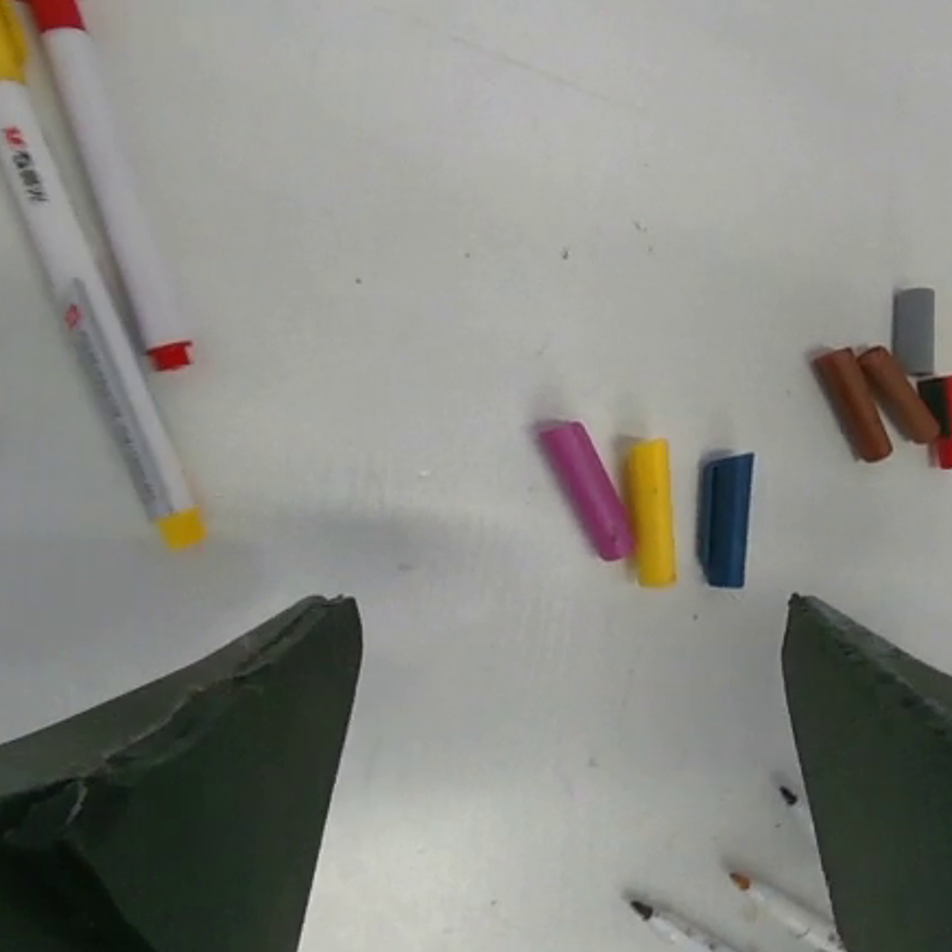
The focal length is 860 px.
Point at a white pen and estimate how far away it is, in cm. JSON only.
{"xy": [704, 950], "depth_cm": 25.8}
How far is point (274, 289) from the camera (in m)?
0.205
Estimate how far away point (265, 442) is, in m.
0.204
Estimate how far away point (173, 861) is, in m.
0.087
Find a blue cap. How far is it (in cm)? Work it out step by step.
Location: (723, 527)
Endpoints: (718, 586), (728, 458)
Apparent size = sqrt((728 - 718)^2 + (586 - 458)^2) = 128 px
True size ≈ 3.9 cm
Distance from the camera = focal length * true size / apparent size = 860 * 3.9 / 128 = 26.2 cm
